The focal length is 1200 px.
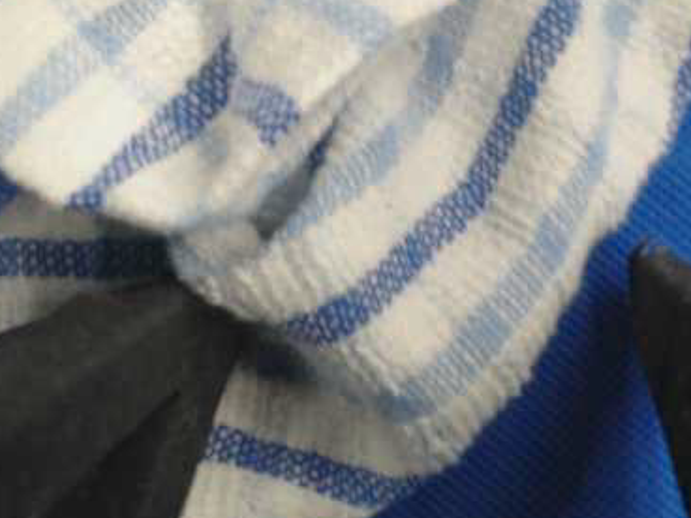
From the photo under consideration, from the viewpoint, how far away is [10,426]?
0.101 metres

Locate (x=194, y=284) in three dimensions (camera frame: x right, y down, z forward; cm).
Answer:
(-1.8, 0.3, 14.4)

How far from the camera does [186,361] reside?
14.7 centimetres

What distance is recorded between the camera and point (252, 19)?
0.142 metres

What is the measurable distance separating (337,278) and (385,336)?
0.034 ft

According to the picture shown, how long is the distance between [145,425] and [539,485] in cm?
6.2

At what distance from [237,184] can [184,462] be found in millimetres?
35

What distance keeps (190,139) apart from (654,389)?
6.7 cm

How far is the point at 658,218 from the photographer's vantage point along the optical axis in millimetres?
165

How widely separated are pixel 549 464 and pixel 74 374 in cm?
8.4

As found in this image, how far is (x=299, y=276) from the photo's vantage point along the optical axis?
0.465 feet

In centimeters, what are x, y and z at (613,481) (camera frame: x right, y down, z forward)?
(3.9, 3.3, 17.3)

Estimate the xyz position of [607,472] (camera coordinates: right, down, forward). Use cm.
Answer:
(3.8, 3.1, 17.4)

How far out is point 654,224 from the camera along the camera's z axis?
164 millimetres

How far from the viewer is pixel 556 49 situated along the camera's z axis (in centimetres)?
15.1

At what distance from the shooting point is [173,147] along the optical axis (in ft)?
0.466

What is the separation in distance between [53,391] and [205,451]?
56mm

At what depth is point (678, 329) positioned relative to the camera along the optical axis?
13.9 cm
